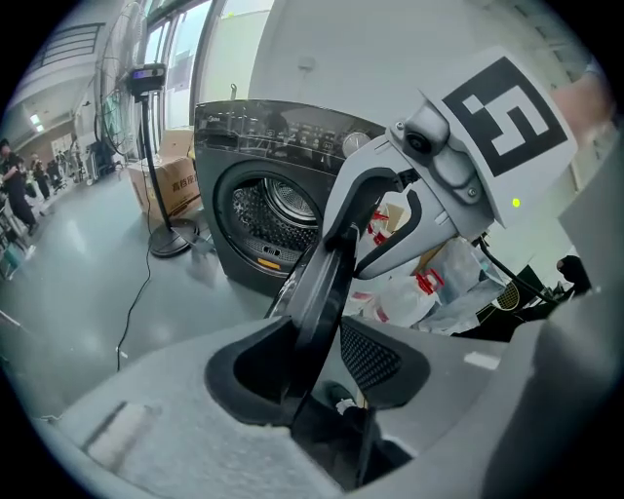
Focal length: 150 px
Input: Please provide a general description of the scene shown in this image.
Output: The image shows a wide-angle view of a bright indoor space in which a robotic gripper is positioned in front of a dark front-loading appliance with a round drum opening. A cardboard box and a black stand are on the smooth floor to the left, and several people are visible in the background at the far left. Plastic bags and red items lie behind the gripper on the right.
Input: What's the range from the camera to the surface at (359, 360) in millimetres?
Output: 72 millimetres.
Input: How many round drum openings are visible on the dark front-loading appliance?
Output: There is one round drum opening.
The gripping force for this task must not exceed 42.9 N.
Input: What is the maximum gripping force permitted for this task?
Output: The maximum permitted gripping force is 42.9 N.
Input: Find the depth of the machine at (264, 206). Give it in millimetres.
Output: 619 millimetres.
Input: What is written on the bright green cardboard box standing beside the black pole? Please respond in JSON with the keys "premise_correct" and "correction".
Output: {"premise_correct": false, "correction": "The cardboard box beside the black pole is brown, not bright green; it bears dark printed characters."}
